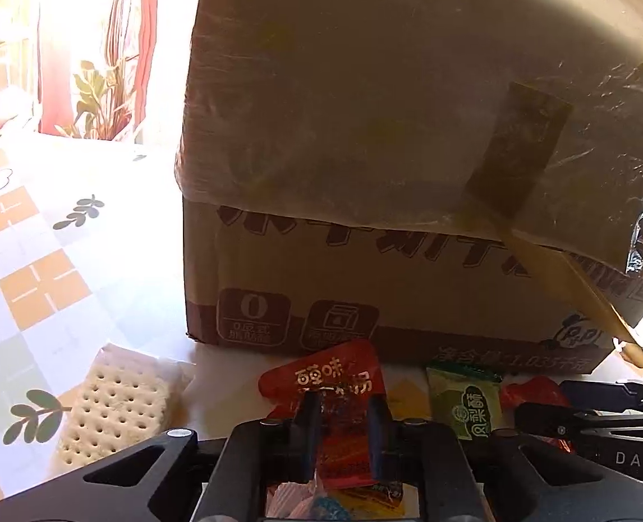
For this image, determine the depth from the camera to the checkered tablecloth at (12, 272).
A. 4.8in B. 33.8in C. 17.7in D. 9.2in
D
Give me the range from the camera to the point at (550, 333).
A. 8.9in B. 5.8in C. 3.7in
A
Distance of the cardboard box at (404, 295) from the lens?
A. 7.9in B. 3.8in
A
